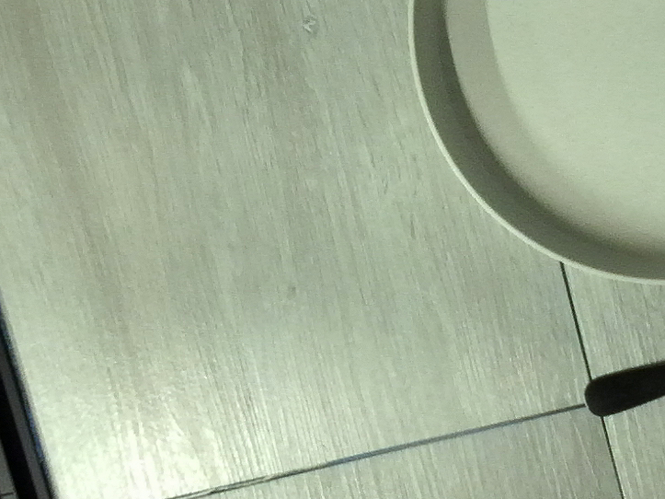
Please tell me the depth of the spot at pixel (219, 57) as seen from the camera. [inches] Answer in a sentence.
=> The estimated depth of the spot at pixel (219, 57) from the camera is 20.8 in.
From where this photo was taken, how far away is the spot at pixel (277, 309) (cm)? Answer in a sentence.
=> Seen from the camera, the spot at pixel (277, 309) lies at a depth of 53.0 cm.
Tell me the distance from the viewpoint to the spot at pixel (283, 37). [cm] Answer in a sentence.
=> The depth of the spot at pixel (283, 37) is 51.9 cm.
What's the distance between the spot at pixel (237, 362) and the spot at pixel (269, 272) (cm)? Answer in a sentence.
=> Between the spot at pixel (237, 362) and the spot at pixel (269, 272), the distance is 5.2 cm.
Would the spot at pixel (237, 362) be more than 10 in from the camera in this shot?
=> yes
